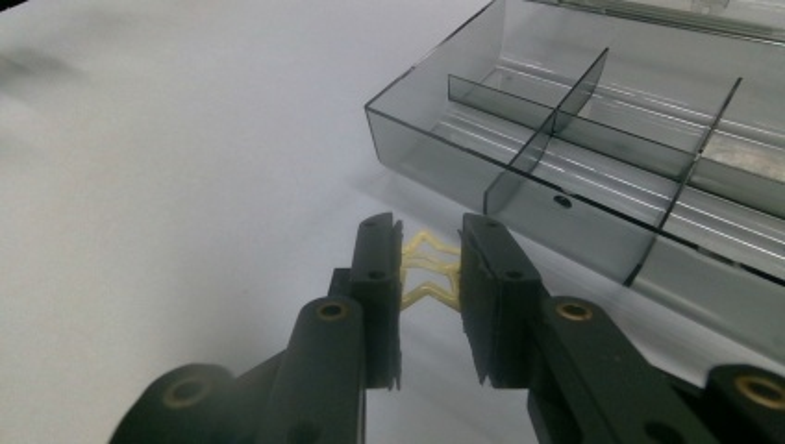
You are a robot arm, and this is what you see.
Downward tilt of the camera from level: 52 degrees
